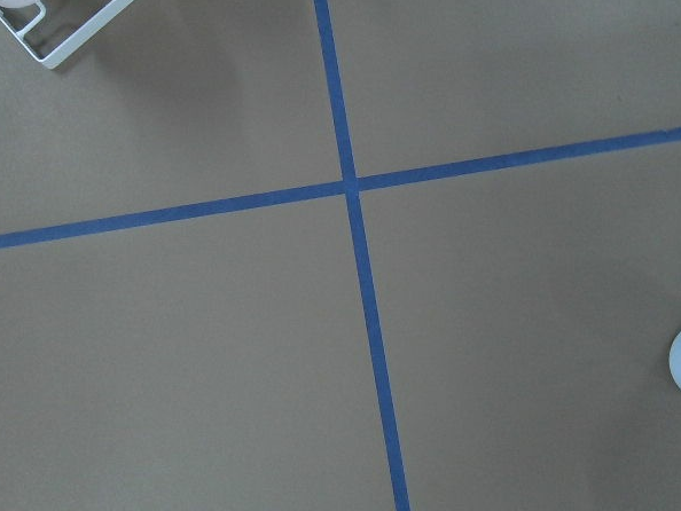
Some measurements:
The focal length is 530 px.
What is the distance between the camera and the spot at [202, 17], in inches? Roughly is fine.
15 inches

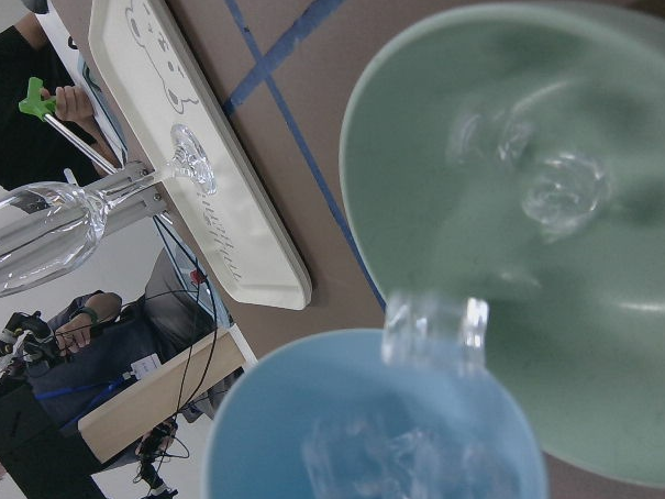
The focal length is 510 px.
What is the distance between the camera and the spot at [203, 191], in inches? Roughly is fine.
19 inches

